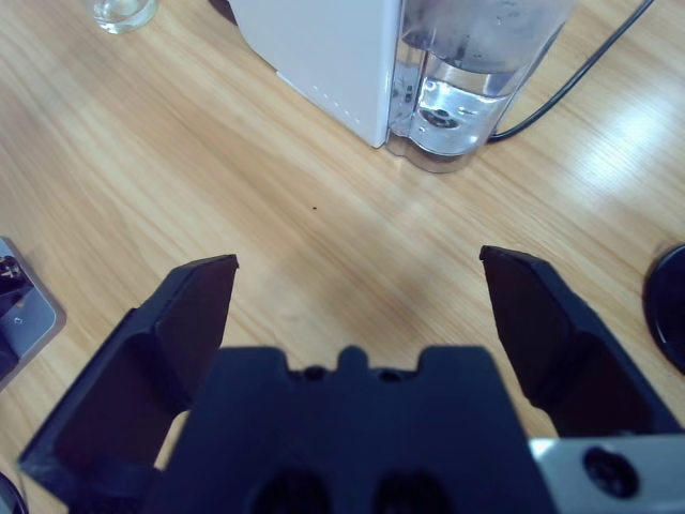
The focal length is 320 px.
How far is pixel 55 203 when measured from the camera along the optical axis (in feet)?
0.883

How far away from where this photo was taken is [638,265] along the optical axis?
0.796 feet

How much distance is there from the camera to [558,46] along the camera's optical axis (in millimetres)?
296

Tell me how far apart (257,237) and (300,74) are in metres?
0.143

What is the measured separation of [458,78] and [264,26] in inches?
6.80

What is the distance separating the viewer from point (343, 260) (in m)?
0.250

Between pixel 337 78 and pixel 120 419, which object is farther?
pixel 337 78

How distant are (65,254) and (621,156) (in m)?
0.471

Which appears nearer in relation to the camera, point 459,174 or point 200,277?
point 200,277

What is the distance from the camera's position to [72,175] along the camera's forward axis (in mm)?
276

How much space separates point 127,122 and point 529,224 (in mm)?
362

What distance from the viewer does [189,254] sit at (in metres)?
0.254

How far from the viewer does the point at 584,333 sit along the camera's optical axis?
0.072 meters

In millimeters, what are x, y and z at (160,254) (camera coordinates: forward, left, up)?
(255, 154, 15)

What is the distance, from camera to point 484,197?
0.260 metres

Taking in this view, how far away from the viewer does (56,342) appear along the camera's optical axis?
0.239 metres

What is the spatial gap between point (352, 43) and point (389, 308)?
0.177 m

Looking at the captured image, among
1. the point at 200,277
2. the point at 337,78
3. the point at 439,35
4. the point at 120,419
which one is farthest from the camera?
the point at 337,78

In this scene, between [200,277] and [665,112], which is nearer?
[200,277]

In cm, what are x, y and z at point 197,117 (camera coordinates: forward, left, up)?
(28.7, 13.9, 14.1)

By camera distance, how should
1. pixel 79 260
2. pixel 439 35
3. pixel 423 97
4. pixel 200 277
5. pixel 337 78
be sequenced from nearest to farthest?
1. pixel 200 277
2. pixel 439 35
3. pixel 423 97
4. pixel 337 78
5. pixel 79 260

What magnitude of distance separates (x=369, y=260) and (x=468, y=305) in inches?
3.21

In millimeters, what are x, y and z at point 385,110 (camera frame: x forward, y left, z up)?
(231, -25, 118)
